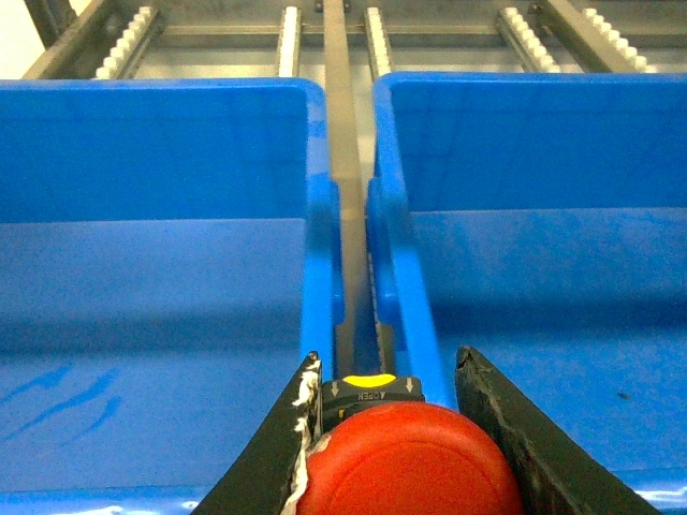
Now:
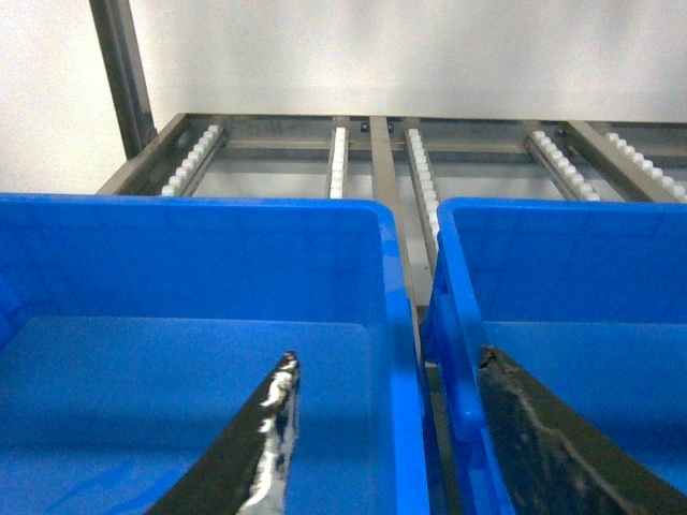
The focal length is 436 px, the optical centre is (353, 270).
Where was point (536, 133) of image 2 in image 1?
[507, 10]
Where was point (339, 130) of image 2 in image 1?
[290, 10]
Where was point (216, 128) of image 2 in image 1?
[148, 10]
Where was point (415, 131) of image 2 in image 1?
[375, 10]
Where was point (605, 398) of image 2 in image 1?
[548, 283]
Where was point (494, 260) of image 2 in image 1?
[439, 144]
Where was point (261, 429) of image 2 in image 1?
on the gripper
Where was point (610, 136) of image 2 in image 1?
[587, 12]
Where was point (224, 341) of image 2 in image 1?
[161, 242]
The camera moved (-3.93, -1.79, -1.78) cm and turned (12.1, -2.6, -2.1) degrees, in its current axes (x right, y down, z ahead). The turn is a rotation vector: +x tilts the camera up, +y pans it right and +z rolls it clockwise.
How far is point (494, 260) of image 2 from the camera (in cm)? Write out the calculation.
In image 1: (439, 144)
Lens distortion: small
With the camera's turn undone = (439, 144) rotated by (-12.1, 2.6, 2.1) degrees = (459, 242)
Parallax in x = 459 - 494 = -35 px
Pixels from centre = 459 - 353 = 106 px
Depth = (focal length × move right - pixels from centre × move ahead) / parallax = (436 × (-3.93) - 106 × (-1.78)) / (-35) = (-1713.48 - (-188.68)) / (-35) = -1524.8 / (-35) = 43.6 cm
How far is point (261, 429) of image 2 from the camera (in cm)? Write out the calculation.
In image 1: it moves with the camera, so can't triangulate
Depth by eye ≈ 7.3 cm
